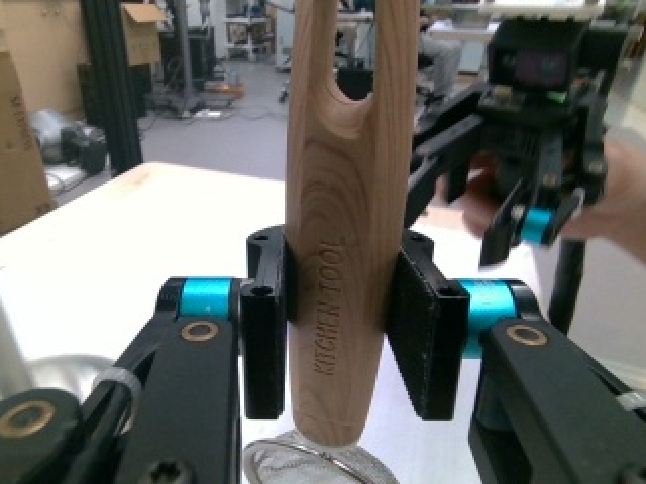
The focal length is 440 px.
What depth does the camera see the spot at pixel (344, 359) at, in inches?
around 3.9 in
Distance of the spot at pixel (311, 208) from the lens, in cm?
around 8.8 cm
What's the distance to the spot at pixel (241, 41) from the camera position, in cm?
around 448.1 cm
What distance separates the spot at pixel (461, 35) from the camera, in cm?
around 251.2 cm
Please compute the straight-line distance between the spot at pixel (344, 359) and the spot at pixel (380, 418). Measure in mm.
around 220 mm
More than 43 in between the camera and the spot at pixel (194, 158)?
yes
